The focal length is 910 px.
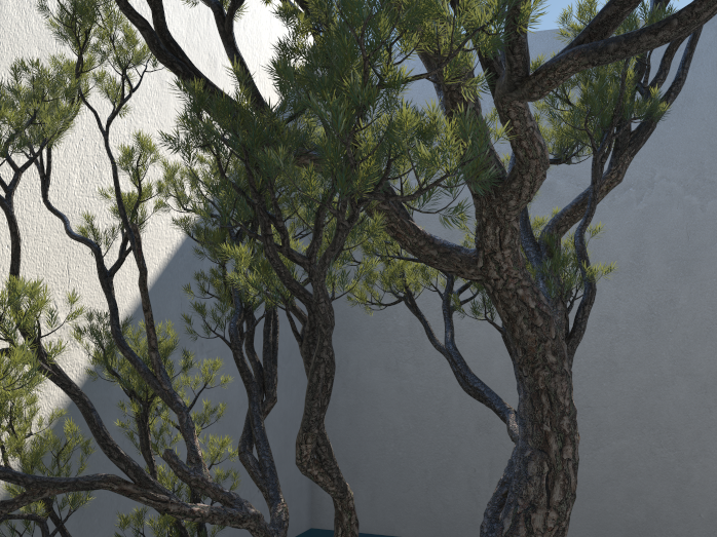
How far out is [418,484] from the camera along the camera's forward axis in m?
5.01

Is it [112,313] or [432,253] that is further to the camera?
[112,313]

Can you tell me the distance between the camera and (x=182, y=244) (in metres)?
3.90

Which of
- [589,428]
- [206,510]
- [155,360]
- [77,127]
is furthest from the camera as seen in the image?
[589,428]

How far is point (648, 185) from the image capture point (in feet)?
15.4

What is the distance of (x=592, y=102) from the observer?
87.1 inches

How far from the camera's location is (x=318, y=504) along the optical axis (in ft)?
17.0

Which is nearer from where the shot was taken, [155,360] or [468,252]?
[468,252]

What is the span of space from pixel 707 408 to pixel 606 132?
278 cm

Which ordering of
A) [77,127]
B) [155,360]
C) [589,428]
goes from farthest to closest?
[589,428]
[77,127]
[155,360]

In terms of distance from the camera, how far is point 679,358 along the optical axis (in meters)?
4.60

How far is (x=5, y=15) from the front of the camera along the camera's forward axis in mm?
2894

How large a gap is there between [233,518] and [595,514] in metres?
3.11

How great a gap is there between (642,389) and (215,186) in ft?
11.8

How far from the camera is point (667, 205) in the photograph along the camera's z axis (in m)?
4.67

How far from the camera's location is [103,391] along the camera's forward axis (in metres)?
3.33

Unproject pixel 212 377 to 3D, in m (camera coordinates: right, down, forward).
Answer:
(-0.47, 0.35, 2.88)

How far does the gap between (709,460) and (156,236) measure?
2.90 metres

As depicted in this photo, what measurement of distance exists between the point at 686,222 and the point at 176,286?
256cm

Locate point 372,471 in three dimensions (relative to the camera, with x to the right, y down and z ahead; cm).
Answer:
(8, 115, 510)

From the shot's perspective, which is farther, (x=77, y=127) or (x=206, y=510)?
(x=77, y=127)

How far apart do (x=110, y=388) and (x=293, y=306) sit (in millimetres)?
1815

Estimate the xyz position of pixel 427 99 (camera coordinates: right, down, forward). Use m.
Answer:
(0.38, -0.94, 5.13)
